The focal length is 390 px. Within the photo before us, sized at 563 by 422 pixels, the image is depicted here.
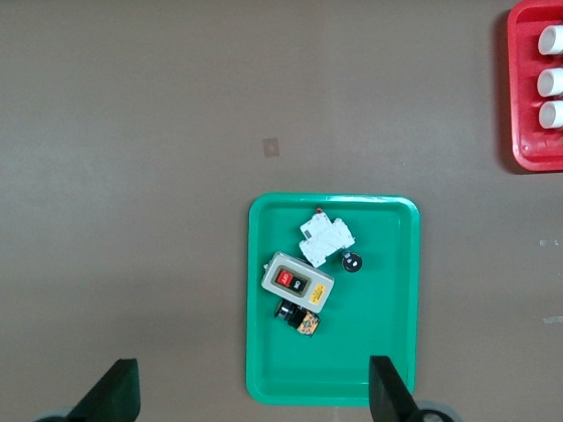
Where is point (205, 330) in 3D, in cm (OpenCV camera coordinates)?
(-12.3, 19.3, 62.6)

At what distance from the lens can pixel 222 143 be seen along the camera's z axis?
618 mm

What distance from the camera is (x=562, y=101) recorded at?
0.583 meters

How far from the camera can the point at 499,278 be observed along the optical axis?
0.628m

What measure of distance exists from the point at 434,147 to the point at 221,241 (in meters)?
0.372

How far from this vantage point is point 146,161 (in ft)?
2.030

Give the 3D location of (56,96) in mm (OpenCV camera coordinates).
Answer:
(-356, -181, 616)

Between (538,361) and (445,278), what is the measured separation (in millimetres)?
208

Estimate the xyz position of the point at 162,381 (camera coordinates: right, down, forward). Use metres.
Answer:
(-0.194, 0.278, 0.628)

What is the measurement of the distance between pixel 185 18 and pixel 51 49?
21.7 centimetres

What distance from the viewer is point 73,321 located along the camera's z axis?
2.049ft

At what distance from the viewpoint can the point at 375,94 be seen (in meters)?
0.618

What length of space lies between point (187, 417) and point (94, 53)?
0.605m

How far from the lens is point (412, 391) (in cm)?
60.5

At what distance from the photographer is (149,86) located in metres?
0.616

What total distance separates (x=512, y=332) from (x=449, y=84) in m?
0.414

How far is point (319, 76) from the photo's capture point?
24.29 inches

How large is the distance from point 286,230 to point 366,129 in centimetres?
20.5
